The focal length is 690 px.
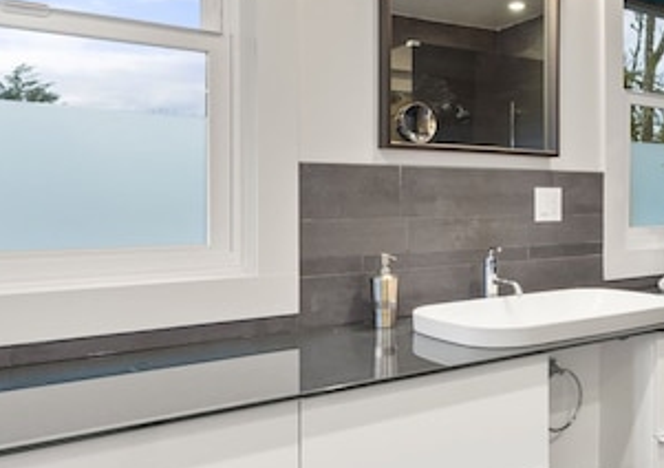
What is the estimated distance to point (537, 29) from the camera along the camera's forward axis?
211cm

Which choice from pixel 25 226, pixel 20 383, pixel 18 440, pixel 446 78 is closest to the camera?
pixel 18 440

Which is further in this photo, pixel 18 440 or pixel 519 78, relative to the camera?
pixel 519 78

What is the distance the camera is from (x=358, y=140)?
188 cm

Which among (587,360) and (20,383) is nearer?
(20,383)

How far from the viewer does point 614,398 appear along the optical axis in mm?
1835

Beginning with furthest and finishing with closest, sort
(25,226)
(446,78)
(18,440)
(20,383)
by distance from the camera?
1. (446,78)
2. (25,226)
3. (20,383)
4. (18,440)

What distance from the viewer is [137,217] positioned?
177cm

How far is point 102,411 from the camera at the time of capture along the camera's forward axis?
118 centimetres

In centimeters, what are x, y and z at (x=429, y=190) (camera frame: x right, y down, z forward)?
(29, -12, 196)

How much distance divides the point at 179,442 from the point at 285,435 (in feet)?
0.59

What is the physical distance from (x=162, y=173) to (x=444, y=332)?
793 millimetres

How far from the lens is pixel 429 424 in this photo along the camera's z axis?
138cm

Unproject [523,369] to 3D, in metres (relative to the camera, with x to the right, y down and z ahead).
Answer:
(0.43, 0.30, 1.48)

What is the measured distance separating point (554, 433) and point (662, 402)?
1.00 feet

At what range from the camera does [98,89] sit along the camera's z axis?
5.61ft

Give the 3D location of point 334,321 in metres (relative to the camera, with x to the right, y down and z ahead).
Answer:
(0.02, 0.23, 1.85)

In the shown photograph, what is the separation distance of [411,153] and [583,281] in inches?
31.1

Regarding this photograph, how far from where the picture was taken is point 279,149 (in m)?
1.77

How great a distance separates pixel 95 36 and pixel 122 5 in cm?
11

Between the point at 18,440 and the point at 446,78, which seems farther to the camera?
the point at 446,78

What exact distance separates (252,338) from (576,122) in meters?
1.29

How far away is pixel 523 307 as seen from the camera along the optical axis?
6.38ft
